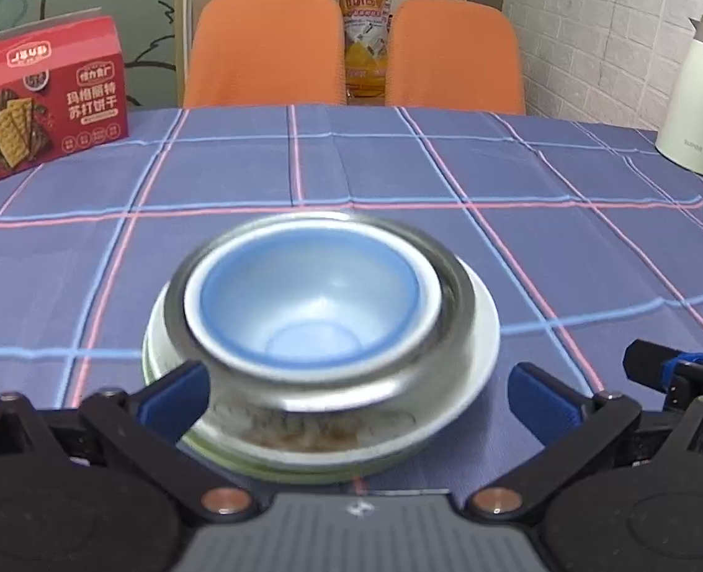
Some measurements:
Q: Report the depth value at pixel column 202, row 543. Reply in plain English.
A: The z-distance from the camera to pixel column 202, row 543 is 2.0in.
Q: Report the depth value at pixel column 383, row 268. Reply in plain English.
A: The z-distance from the camera to pixel column 383, row 268 is 9.1in.
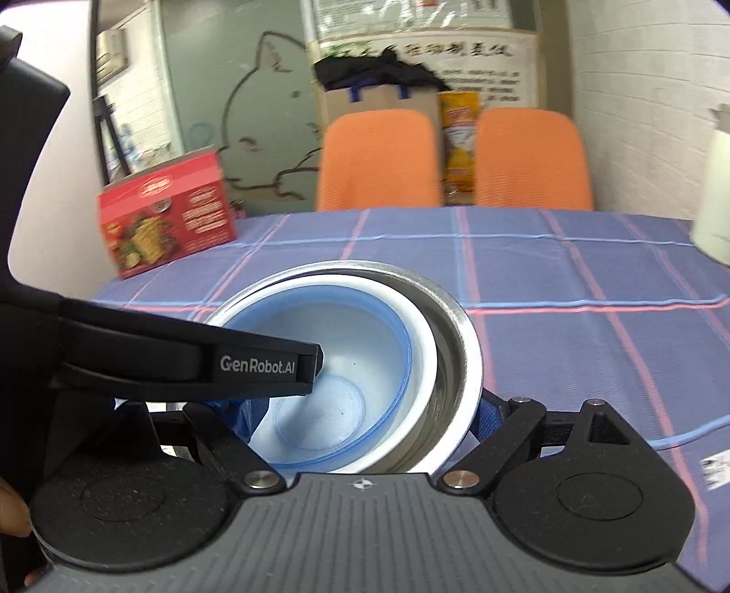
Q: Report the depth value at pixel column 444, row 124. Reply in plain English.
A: The z-distance from the camera to pixel column 444, row 124 is 43.9in.
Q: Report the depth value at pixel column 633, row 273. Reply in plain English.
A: The z-distance from the camera to pixel column 633, row 273 is 12.5in.
